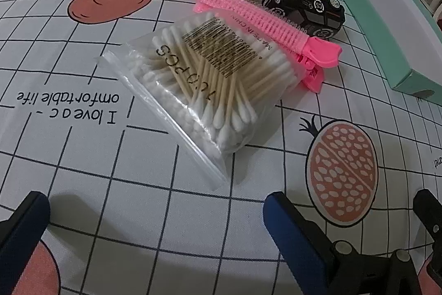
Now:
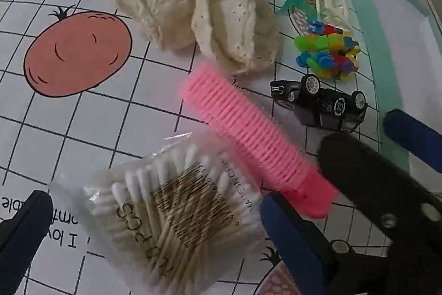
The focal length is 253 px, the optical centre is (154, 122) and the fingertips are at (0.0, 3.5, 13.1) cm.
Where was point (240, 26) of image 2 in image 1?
out of view
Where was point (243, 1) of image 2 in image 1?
out of view
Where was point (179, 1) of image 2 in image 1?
out of view
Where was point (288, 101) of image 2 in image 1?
[277, 5]
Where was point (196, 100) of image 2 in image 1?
out of view
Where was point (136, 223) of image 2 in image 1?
[174, 60]
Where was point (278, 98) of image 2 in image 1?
[269, 8]
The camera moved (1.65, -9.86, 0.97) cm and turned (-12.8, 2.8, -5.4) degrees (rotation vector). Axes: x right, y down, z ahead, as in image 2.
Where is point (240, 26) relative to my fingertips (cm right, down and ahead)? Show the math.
Same point in image 1: out of view, so can't triangulate
Depth ≈ 12.2 cm
Right of the camera ≈ 4.6 cm
Down from the camera ≈ -5.1 cm
From the fingertips = (right, down, depth) − fingertips = (4.6, -5.1, 12.2) − (0.0, 3.5, 13.1) = (4.6, -8.6, -0.9) cm
Between the fingers? no
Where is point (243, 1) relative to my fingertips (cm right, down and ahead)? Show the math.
Same point in image 1: out of view, so can't triangulate
Depth ≈ 11.9 cm
Right of the camera ≈ 4.8 cm
Down from the camera ≈ -6.5 cm
From the fingertips = (right, down, depth) − fingertips = (4.8, -6.5, 11.9) − (0.0, 3.5, 13.1) = (4.8, -10.0, -1.2) cm
Between the fingers? no
